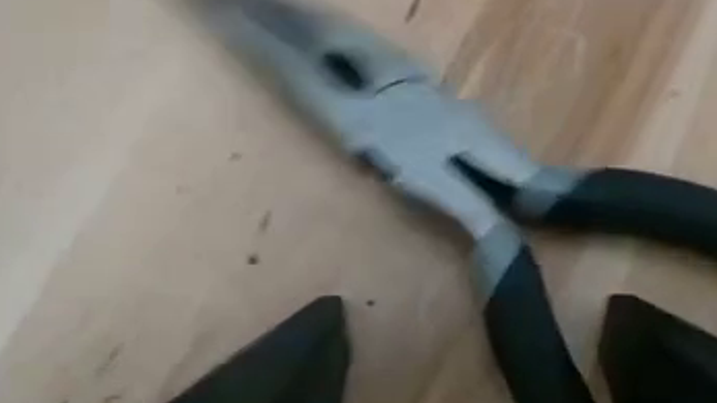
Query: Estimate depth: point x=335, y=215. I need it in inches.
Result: 4.3 inches
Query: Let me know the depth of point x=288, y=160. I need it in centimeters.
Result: 11.3 centimeters
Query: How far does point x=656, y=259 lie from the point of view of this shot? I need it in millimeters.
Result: 105 millimeters
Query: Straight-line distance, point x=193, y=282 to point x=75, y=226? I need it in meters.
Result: 0.022 meters
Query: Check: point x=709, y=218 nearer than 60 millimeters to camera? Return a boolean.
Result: false
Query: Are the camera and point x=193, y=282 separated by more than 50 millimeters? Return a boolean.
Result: true
